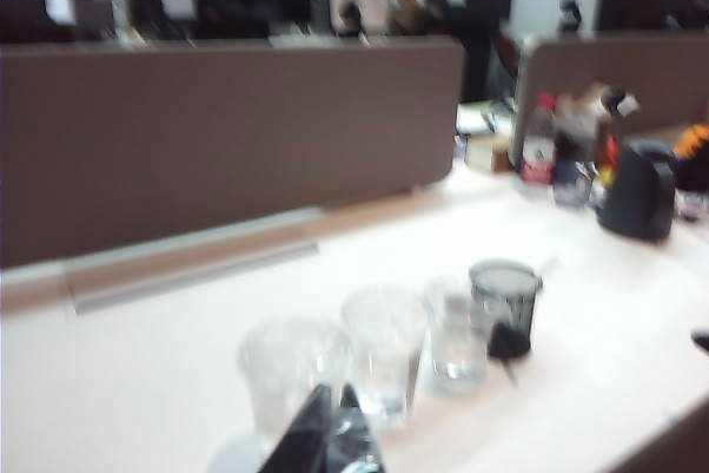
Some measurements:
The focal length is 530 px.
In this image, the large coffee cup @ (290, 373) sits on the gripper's left.
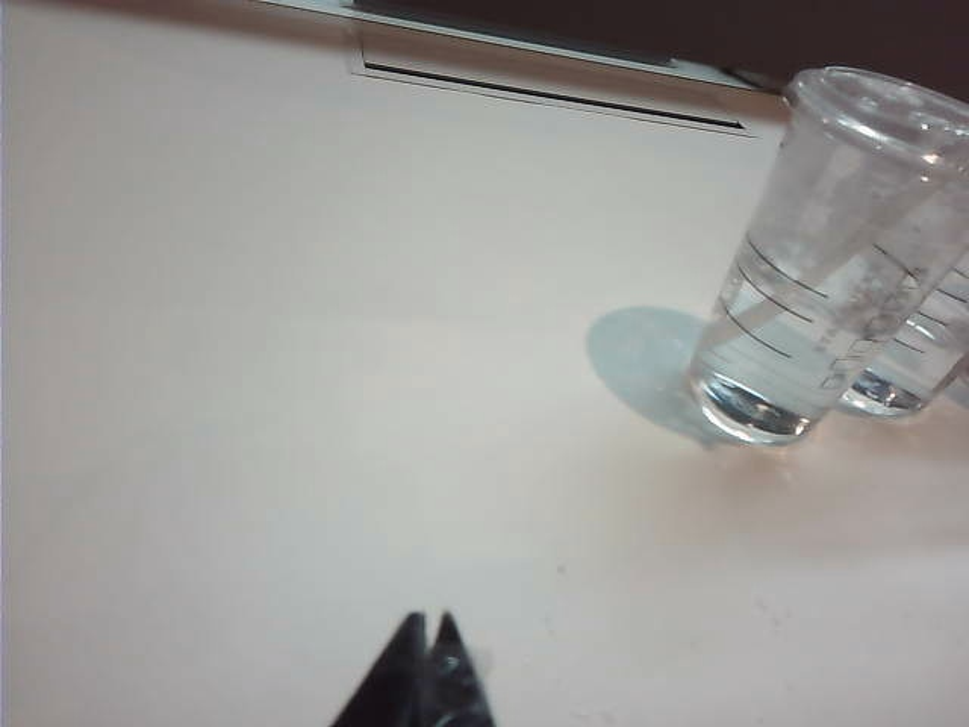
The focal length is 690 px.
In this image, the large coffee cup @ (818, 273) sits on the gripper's right.
